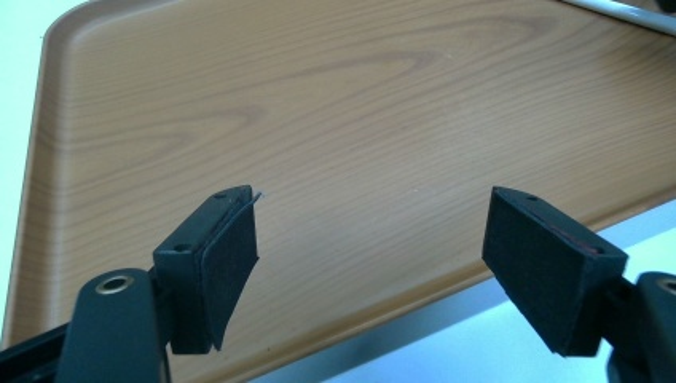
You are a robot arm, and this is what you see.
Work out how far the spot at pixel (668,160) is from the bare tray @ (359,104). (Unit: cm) 14 centimetres
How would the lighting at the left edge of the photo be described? Very bright, nearly overexposed
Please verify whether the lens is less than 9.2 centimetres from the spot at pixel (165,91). no
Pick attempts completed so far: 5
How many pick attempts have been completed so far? 5 attempts
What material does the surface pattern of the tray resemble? Wood grain
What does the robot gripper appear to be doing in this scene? Hovering open above a tray
